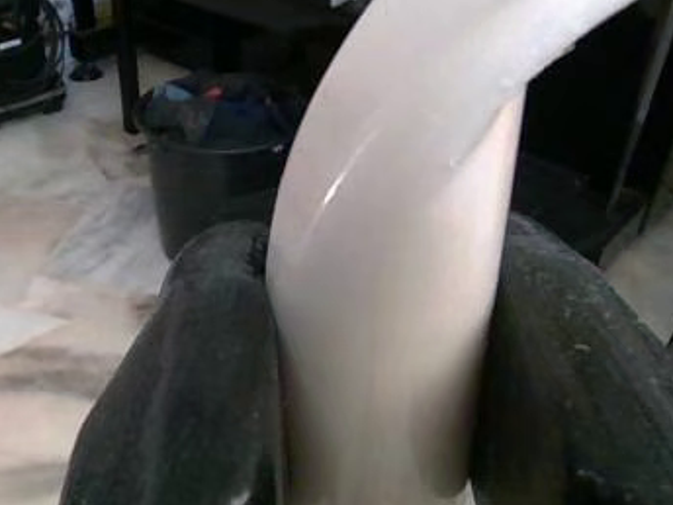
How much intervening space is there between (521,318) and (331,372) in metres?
0.02

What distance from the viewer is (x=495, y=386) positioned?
0.250 ft

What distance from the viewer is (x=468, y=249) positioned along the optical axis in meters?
0.07

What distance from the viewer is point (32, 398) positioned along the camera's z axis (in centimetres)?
108.9

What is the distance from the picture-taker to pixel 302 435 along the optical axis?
7.8 centimetres

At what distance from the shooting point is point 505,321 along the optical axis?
2.91 inches

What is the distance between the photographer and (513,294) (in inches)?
2.96

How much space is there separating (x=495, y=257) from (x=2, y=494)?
1.03m

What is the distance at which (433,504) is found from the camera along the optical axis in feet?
0.28

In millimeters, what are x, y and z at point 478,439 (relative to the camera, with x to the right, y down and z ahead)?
(14, 19, 83)

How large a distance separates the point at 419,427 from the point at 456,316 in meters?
0.01

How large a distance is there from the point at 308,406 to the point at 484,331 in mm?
18

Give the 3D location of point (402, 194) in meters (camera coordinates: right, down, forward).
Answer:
(0.005, -0.005, 0.064)

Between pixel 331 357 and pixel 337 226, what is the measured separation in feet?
0.04

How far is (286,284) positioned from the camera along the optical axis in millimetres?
71

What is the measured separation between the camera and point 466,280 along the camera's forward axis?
2.70 inches

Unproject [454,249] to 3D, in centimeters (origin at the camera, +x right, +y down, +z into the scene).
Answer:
(1.0, 0.0, 6.6)
